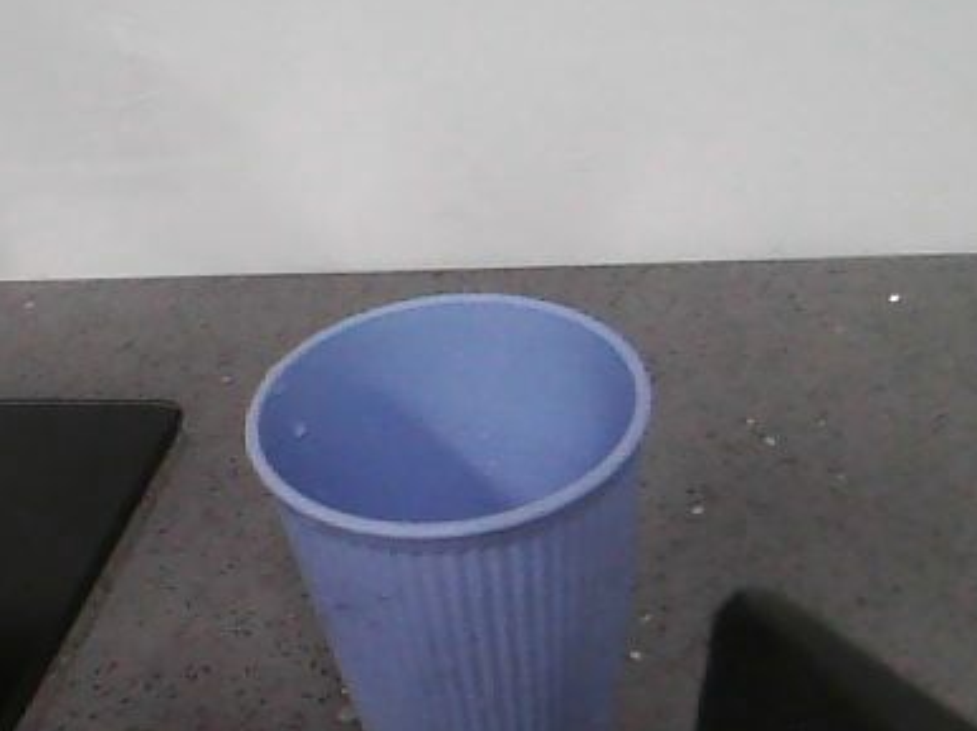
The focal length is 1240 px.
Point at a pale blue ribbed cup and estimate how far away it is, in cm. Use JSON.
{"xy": [444, 443], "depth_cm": 29.8}
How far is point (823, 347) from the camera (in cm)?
42.6
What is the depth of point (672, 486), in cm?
38.0
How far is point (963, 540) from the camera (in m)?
0.34
